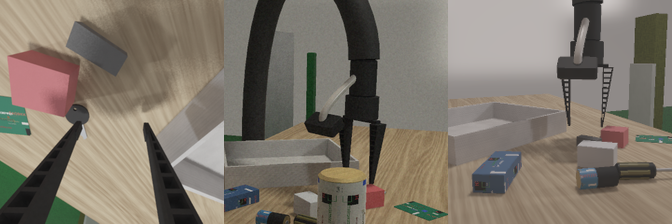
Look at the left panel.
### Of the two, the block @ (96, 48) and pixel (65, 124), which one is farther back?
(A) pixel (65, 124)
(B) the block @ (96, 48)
(A) pixel (65, 124)

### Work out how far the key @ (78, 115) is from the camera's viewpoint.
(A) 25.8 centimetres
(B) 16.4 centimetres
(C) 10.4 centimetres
(B) 16.4 centimetres

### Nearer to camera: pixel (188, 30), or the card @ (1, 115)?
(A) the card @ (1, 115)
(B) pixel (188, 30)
(B) pixel (188, 30)

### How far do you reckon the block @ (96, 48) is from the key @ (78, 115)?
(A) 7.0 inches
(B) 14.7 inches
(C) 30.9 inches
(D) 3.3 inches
(D) 3.3 inches

